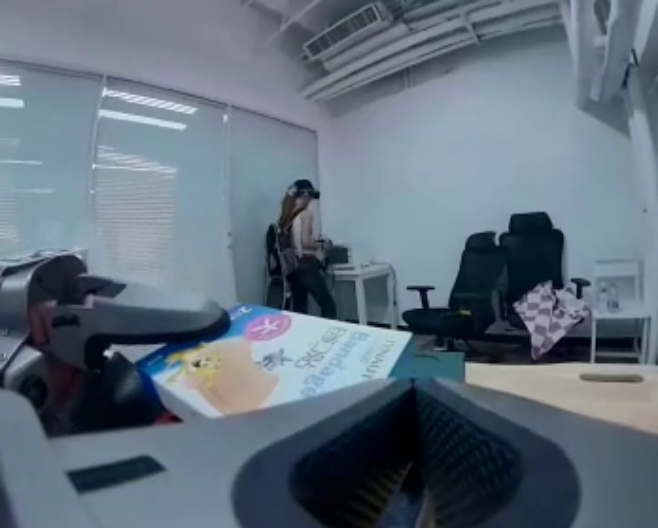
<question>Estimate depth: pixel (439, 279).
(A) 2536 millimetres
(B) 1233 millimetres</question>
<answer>(A)</answer>
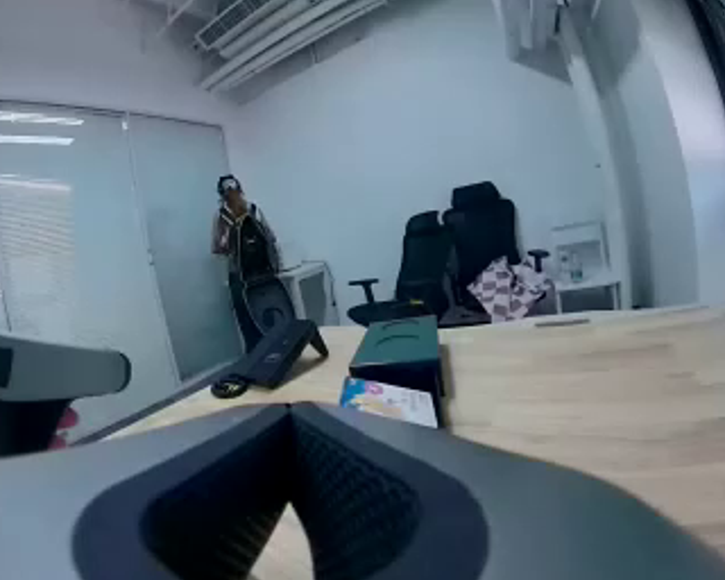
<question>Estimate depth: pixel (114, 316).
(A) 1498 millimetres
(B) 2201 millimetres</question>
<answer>(B)</answer>
